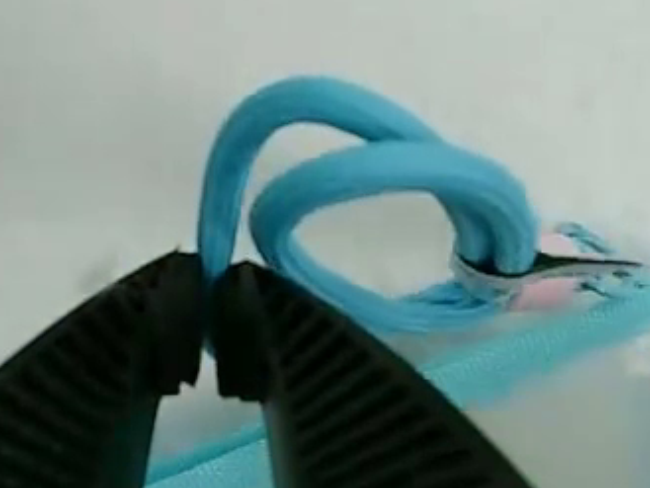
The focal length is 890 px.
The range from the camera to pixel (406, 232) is 24.0 centimetres.
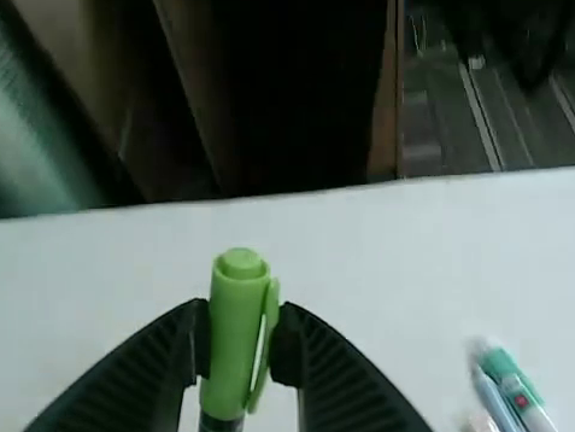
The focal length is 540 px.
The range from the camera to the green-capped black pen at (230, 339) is 13.5 centimetres.
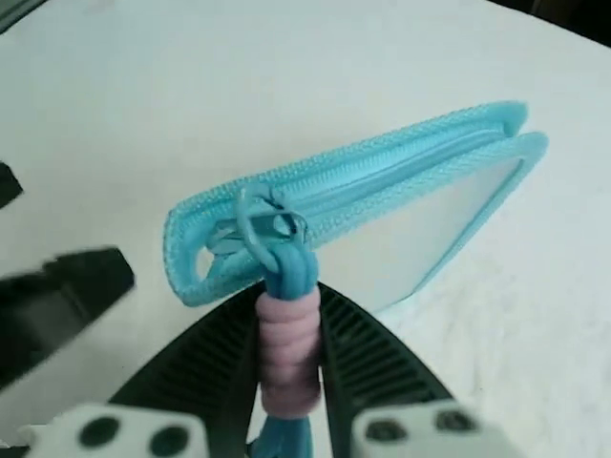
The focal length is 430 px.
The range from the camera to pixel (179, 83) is 42.7 centimetres.
